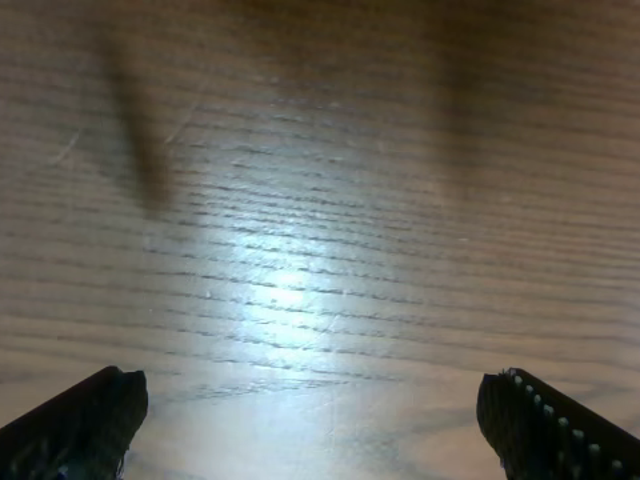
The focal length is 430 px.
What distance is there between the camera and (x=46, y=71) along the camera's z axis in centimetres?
10.0

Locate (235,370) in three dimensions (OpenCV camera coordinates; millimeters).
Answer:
(-30, 46, 151)

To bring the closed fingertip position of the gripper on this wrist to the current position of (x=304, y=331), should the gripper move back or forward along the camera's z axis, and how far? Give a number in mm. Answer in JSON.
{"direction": "forward", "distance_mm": 51}

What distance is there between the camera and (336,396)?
0.163 meters

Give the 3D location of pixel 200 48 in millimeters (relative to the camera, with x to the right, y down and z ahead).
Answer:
(-28, -45, 101)

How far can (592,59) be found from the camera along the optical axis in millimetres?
111

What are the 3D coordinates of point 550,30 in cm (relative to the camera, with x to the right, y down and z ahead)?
(5.7, -5.2, 10.7)

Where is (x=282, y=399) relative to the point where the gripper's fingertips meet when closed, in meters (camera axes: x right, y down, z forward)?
(-0.012, 0.025, 0.065)

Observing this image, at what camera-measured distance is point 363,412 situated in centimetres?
16.9

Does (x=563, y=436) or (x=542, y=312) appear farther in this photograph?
(x=542, y=312)

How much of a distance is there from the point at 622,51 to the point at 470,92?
4.0 centimetres

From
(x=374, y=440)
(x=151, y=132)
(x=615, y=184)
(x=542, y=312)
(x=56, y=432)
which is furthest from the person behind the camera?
(x=374, y=440)

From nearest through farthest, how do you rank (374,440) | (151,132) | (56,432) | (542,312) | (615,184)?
(56,432) → (151,132) → (615,184) → (542,312) → (374,440)

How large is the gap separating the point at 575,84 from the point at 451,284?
6.7cm

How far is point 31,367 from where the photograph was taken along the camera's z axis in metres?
0.142

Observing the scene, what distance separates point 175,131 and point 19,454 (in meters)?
0.076

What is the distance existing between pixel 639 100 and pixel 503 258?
56mm

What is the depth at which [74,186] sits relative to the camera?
11.4 centimetres

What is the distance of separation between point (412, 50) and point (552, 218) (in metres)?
0.069

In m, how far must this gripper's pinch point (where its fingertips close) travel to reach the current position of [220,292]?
0.052

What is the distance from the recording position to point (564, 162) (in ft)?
0.409

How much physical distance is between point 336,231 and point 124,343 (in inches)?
3.12

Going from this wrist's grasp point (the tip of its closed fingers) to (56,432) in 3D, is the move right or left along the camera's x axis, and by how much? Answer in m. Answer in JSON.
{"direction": "left", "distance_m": 0.041}

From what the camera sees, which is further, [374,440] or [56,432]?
[374,440]

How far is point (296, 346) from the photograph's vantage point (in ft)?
0.489

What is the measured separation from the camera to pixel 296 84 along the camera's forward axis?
4.23 inches

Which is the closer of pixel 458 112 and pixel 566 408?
pixel 566 408
